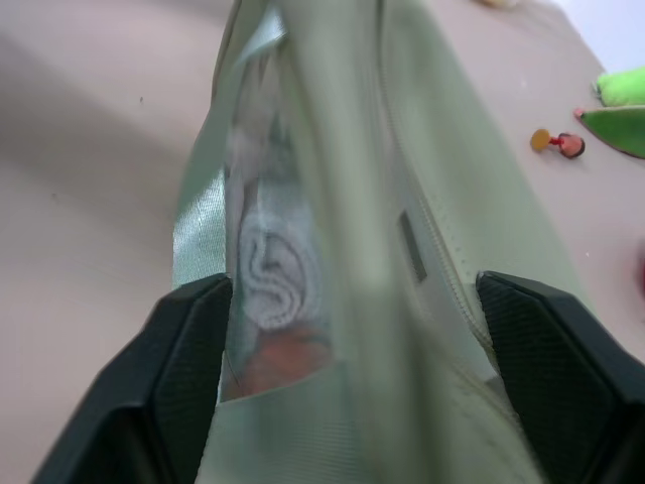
The image puts point column 399, row 363 at a depth of 0.09 metres.
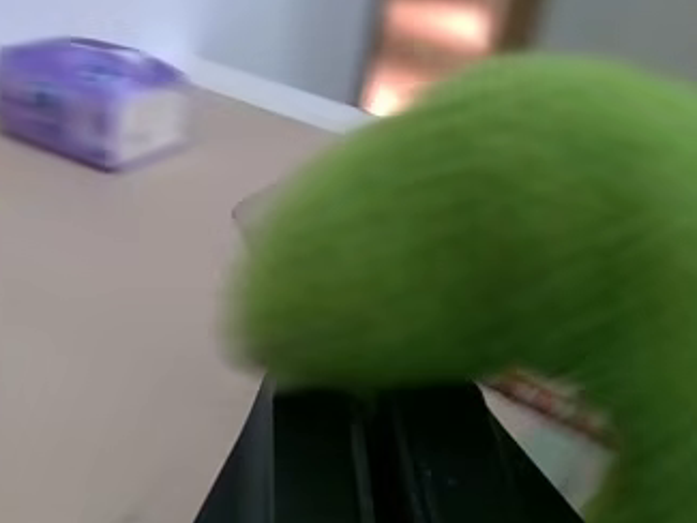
The image puts the curved lime keychain at column 599, row 281 at a depth of 0.07 metres.
